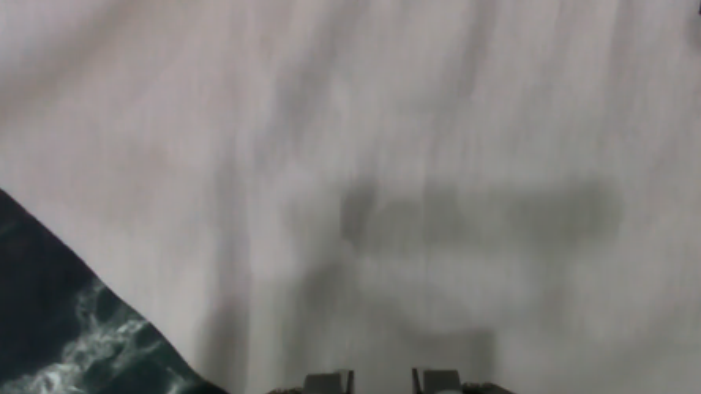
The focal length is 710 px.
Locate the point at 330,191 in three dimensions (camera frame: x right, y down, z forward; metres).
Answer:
(-0.008, -0.002, 0.297)

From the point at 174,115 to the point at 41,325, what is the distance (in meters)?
0.110

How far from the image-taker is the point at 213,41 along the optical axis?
0.280 meters

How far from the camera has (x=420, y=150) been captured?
0.292 metres

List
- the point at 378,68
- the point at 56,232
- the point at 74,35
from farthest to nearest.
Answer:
1. the point at 56,232
2. the point at 378,68
3. the point at 74,35

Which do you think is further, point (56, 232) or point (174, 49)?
point (56, 232)

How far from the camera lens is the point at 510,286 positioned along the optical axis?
307 millimetres

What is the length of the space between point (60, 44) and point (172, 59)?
4.0 cm

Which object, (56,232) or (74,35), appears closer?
(74,35)

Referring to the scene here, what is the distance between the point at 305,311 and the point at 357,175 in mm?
65

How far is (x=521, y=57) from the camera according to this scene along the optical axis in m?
0.281

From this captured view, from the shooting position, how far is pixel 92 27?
263 millimetres

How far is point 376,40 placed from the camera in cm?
28.0

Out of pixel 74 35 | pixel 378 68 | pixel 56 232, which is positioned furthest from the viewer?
pixel 56 232

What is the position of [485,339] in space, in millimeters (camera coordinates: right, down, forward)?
(60, 63, 314)

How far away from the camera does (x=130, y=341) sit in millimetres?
316

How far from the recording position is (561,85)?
28.4cm

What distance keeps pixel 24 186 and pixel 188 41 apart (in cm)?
9.0

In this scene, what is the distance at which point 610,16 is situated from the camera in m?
0.276

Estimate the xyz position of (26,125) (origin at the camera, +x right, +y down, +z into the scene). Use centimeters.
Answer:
(-12.6, -2.8, 28.7)

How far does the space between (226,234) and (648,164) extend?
17.8cm

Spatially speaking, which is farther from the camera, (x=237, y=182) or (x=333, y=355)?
(x=333, y=355)

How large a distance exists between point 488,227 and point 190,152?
5.01 inches
